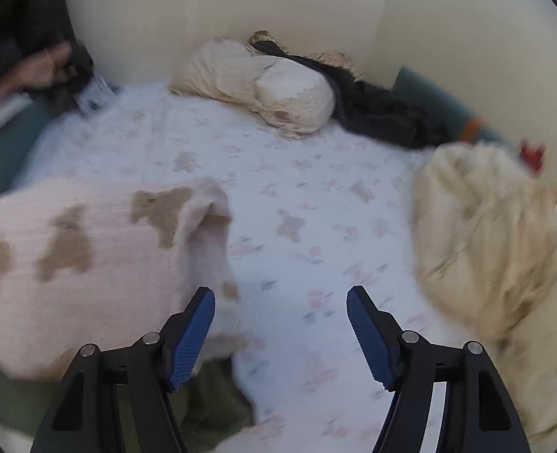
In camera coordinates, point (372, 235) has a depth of 0.43 metres.
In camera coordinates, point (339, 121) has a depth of 0.70 metres.
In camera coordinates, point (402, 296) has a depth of 0.35 metres.
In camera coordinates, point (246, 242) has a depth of 0.37 metres.
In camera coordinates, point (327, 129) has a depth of 0.66 metres.
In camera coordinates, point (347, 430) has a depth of 0.21 metres.
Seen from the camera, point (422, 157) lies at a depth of 0.68 metres.
